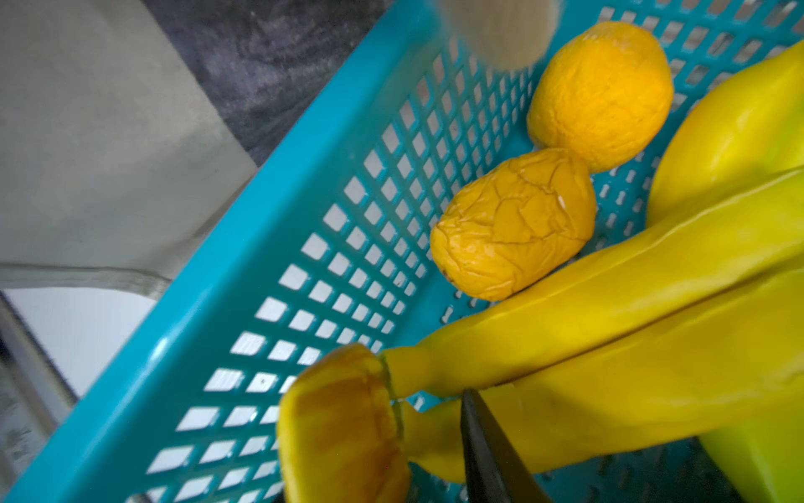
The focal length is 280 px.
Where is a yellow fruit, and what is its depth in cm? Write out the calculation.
Location: (513, 224)
Opposite edges: (442, 271), (590, 177)
Span in the image = √((590 − 442)² + (271 − 177)²) = 175 px
Physical span ≈ 7.6 cm
Depth = focal length × physical span / span in the image = 280 × 7.6 / 175 = 12.2 cm
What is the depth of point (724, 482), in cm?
11.8
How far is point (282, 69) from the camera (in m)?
0.101
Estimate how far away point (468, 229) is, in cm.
11.9
